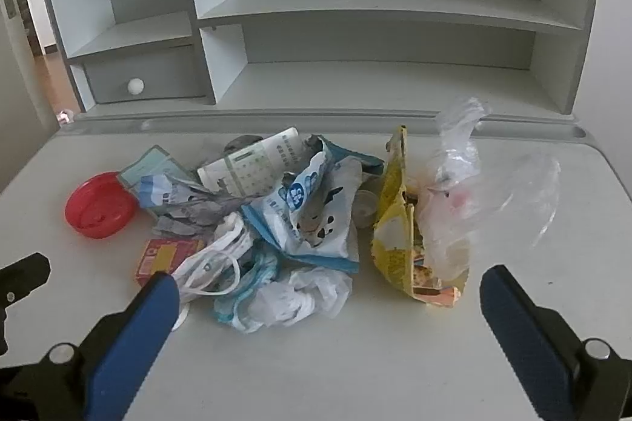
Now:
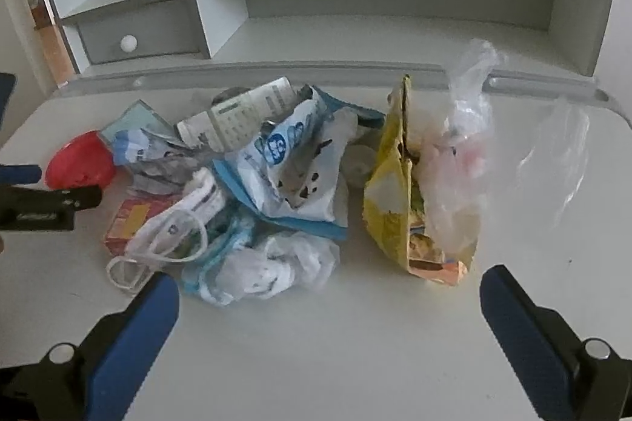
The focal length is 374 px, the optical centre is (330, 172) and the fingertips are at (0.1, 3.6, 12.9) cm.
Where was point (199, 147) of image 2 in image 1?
[219, 192]
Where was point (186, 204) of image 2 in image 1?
[219, 245]
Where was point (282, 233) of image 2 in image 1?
[303, 268]
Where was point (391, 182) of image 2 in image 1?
[396, 223]
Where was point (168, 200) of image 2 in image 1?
[193, 240]
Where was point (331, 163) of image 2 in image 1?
[344, 208]
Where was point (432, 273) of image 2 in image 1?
[431, 297]
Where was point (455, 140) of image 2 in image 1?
[447, 184]
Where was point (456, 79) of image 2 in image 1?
[447, 130]
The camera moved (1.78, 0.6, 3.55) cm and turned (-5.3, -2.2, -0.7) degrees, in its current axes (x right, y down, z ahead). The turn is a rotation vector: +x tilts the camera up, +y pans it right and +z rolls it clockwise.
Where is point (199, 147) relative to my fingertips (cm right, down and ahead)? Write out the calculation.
In image 1: (219, 192)
Lens distortion: too large to triangulate
Depth by eye ~ 26.7 cm
Right of the camera ~ -9.9 cm
Down from the camera ~ -1.9 cm
Offset = (right, down, depth) - fingertips = (-9.9, -1.9, 26.7) - (0.1, 3.6, 12.9) = (-10.0, -5.5, 13.8) cm
If I closed now, would that point be between the fingertips? no
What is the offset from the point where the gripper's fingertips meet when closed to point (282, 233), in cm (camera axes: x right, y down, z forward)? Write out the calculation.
In image 1: (303, 268)
Lens distortion: small
Without the rotation = (303, 268) rotated by (5.3, 2.2, 0.7) degrees = (317, 231)
Parallax in x = 317 - 282 = 35 px
Pixels from centre = 317 - 330 = -13 px
Depth = (focal length * move right - pixels from centre * move ahead) / parallax = (374 * 1.78 - (-13) * 3.55) / 35 = (665.72 - (-46.15)) / 35 = 711.87 / 35 = 20.3 cm
Right of the camera = (x - centre x) * depth / focal length = (282 - 330) * 20.3 / 374 = -2.6 cm
Down from the camera = (y - centre y) * depth / focal length = (233 - 172) * 20.3 / 374 = 3.3 cm
Offset = (right, down, depth) - fingertips = (-2.6, 3.3, 20.3) - (0.1, 3.6, 12.9) = (-2.7, -0.3, 7.4) cm
If I closed now, would that point be between the fingertips? no
